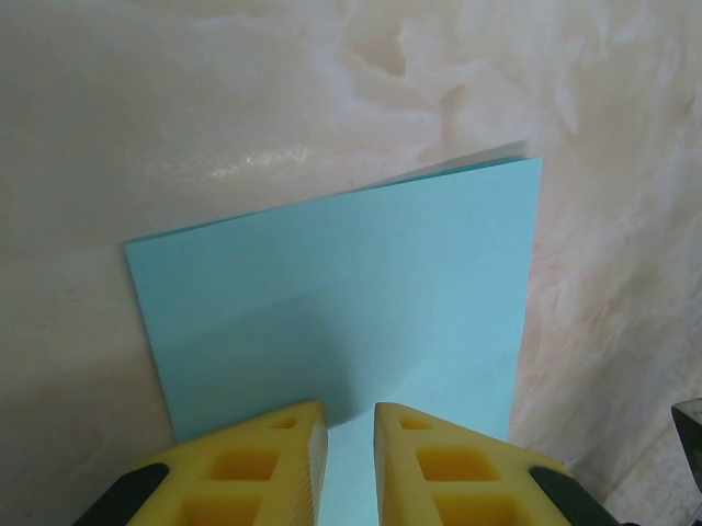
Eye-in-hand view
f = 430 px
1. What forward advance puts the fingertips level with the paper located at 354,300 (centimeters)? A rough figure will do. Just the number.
1
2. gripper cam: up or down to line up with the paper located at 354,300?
up
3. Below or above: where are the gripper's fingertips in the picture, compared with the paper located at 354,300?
below
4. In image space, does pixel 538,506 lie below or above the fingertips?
below
